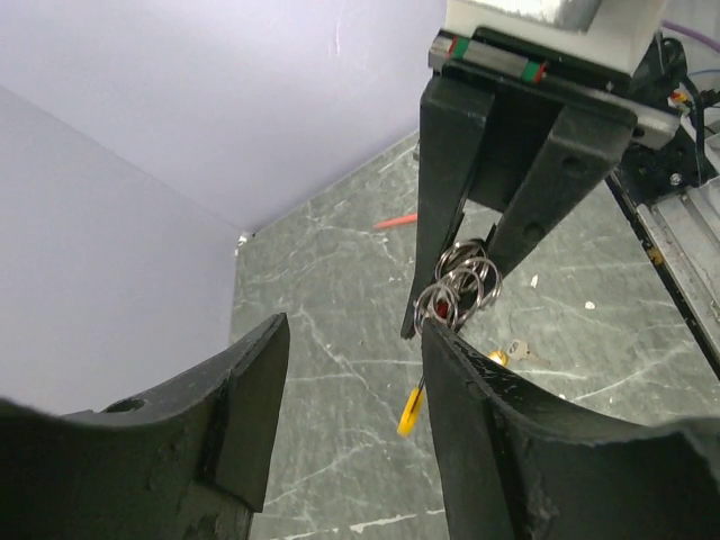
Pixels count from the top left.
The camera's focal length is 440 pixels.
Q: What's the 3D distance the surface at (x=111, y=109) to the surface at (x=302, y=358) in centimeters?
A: approximately 54.5 centimetres
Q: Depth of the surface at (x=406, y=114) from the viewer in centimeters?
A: approximately 82.2 centimetres
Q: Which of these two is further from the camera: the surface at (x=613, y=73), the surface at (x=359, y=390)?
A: the surface at (x=359, y=390)
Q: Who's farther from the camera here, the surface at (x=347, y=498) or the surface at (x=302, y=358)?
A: the surface at (x=302, y=358)
